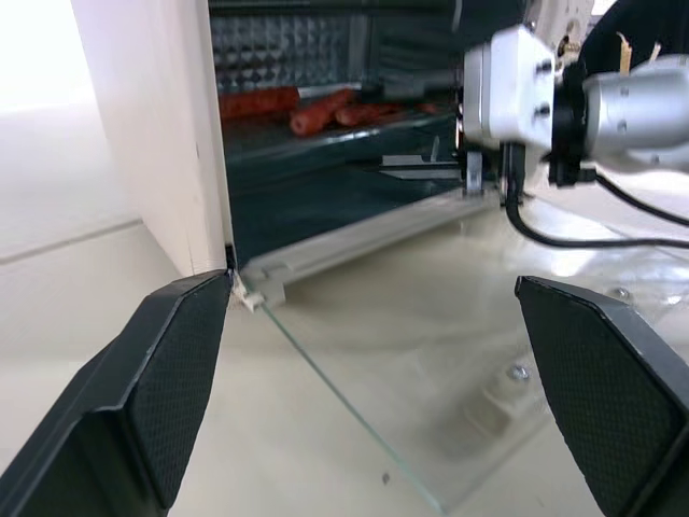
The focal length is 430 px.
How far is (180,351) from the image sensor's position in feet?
0.23

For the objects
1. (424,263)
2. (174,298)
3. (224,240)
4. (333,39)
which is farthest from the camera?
(333,39)

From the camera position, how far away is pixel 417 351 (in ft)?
0.83

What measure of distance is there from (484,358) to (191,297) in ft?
0.68

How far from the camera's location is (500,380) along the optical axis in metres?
0.23

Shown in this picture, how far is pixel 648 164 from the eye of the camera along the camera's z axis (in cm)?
24.6

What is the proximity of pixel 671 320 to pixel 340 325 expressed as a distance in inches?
8.43

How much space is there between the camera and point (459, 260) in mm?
327

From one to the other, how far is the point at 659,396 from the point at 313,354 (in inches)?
7.91

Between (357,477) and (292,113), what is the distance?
28.4 cm

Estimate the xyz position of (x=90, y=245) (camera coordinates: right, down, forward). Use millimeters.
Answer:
(-201, -12, 334)

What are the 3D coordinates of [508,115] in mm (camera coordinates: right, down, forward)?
(84, -74, 216)

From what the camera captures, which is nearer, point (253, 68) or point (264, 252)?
point (264, 252)

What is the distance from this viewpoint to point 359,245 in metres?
0.25

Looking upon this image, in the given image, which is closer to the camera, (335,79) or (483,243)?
(483,243)

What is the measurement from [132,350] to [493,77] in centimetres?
21.6

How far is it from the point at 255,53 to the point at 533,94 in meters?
0.29

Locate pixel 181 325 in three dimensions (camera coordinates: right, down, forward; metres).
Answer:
(-0.028, 0.011, 0.072)

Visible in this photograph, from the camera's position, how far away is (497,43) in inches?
8.27

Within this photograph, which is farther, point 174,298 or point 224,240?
point 224,240

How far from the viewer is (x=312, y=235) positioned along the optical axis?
272 millimetres

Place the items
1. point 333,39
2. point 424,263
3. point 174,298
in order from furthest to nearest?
point 333,39 > point 424,263 > point 174,298

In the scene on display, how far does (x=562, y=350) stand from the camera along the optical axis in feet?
0.27
